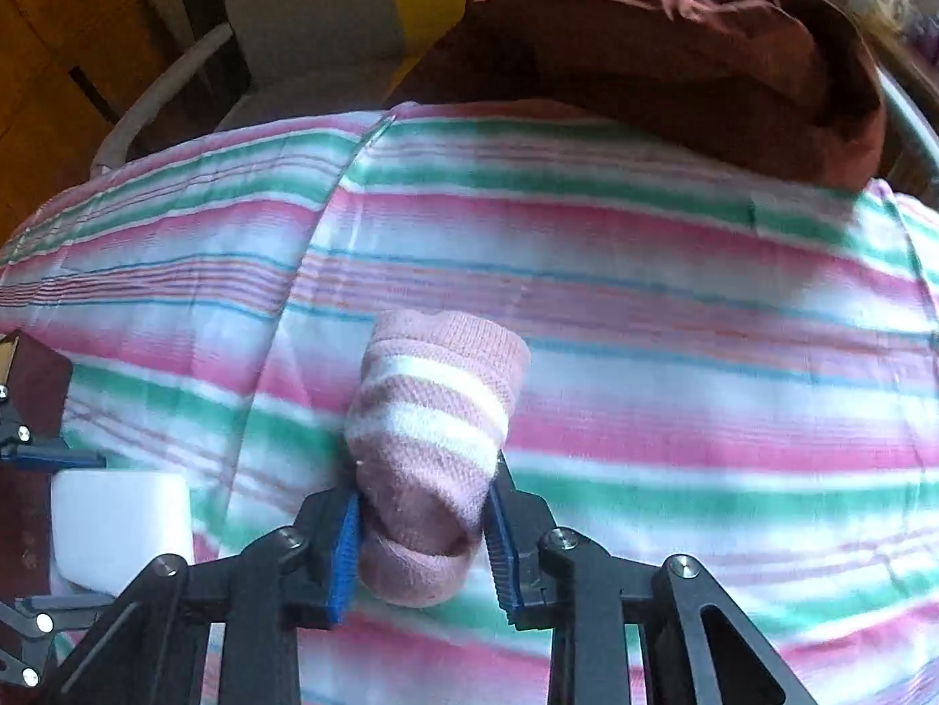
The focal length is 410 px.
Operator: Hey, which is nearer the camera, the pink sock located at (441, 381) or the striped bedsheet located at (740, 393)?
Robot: pink sock
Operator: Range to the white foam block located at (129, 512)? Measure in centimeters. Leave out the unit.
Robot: 13.7
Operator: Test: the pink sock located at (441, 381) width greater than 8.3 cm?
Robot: nope
